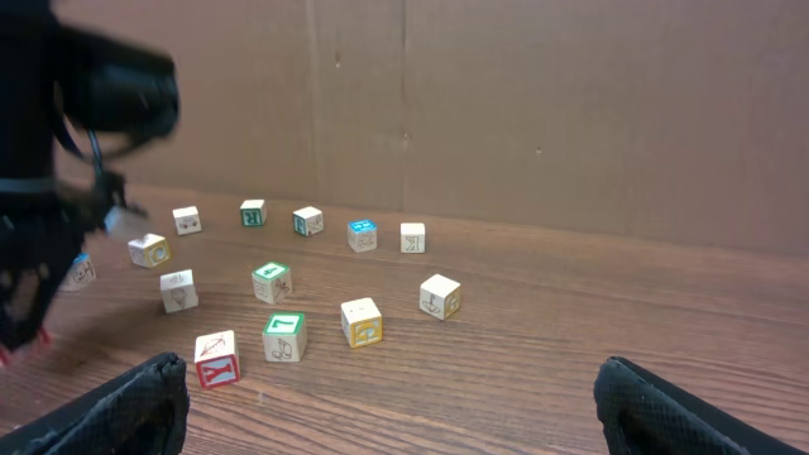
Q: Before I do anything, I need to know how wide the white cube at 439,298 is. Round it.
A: 4 cm.
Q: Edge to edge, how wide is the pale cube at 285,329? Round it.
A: 4 cm.
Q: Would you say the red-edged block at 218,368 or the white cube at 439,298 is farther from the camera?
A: The white cube.
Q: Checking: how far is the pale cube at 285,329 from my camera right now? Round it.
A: 35 cm.
